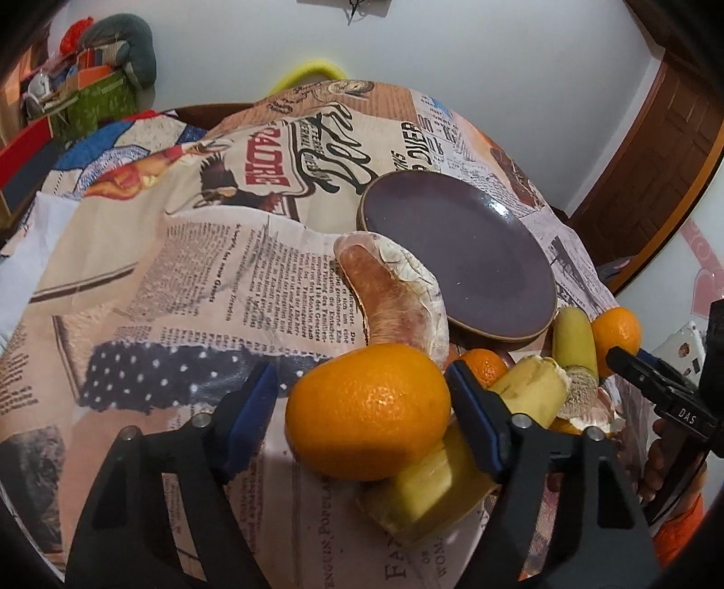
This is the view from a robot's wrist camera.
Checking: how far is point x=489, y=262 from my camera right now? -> 9.3 inches
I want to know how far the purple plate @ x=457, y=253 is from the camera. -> 9.0 inches
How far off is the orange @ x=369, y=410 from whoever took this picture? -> 3.1 inches
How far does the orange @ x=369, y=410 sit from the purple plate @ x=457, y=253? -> 7.2 inches
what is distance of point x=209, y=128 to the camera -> 25.4 inches
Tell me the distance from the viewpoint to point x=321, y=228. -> 7.8 inches
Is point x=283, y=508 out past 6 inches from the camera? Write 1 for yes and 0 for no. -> 0
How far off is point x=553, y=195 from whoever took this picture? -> 70.0 inches
